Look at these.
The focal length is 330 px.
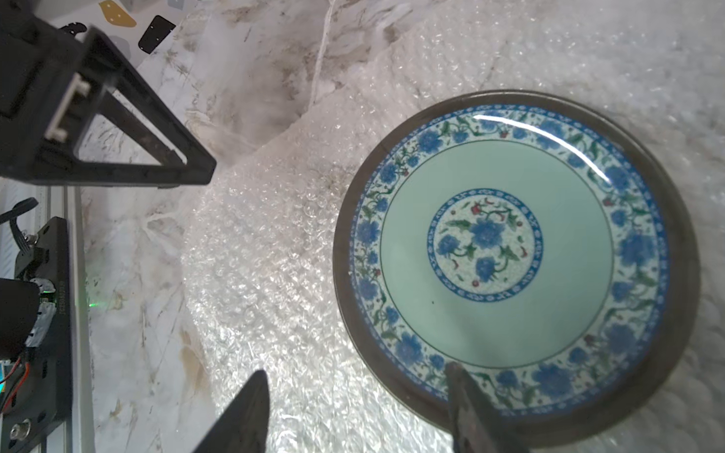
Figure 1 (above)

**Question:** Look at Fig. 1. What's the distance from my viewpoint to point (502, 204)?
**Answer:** 172 mm

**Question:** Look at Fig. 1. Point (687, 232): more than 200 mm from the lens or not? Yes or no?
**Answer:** no

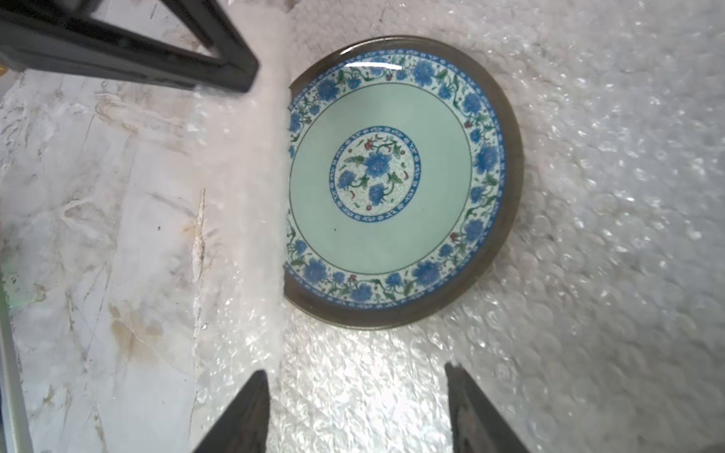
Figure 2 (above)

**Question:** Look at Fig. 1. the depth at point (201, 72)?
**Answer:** 333 mm

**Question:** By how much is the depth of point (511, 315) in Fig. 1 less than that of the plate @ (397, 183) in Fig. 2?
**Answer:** 28 mm

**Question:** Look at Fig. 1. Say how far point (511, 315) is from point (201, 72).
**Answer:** 350 mm

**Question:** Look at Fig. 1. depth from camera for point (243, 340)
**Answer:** 219 mm

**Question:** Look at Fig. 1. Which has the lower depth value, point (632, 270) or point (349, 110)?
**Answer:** point (632, 270)

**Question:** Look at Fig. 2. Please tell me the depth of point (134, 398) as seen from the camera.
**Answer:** 220 mm

